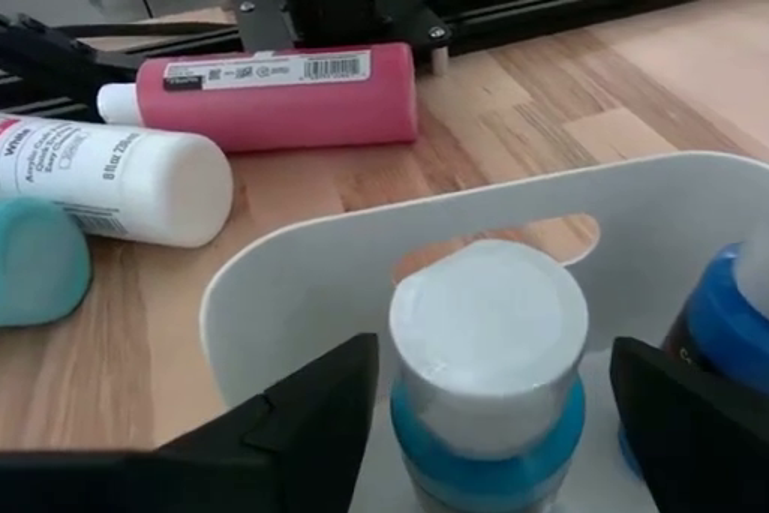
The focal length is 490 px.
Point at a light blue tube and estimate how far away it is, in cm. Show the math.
Pixel: (24, 258)
Edges: (30, 198), (30, 324)
Size in the image = 324 - 198 = 126 px
Real size: about 4.8 cm
Depth = focal length * real size / size in the image = 490 * 4.8 / 126 = 18.7 cm
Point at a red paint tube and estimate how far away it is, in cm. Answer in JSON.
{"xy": [278, 92], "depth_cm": 23.7}
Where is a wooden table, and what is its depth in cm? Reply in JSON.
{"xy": [690, 75], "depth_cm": 30.7}
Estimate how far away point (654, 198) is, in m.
0.129
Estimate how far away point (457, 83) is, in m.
0.313
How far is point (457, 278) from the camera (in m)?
0.076
